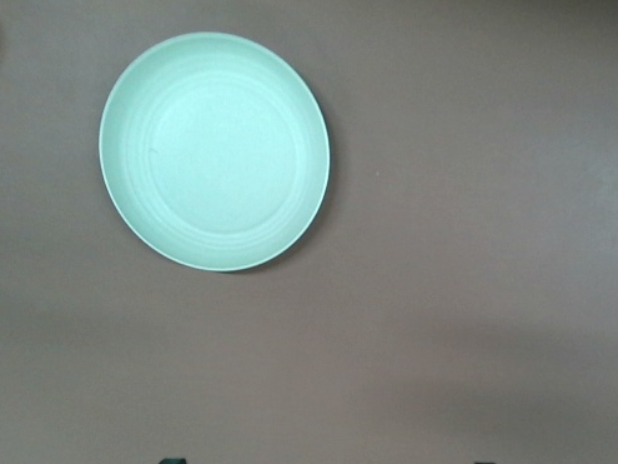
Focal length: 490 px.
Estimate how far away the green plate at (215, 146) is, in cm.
47.8
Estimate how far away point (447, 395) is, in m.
0.554
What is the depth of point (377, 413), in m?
0.557
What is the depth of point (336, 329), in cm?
53.8
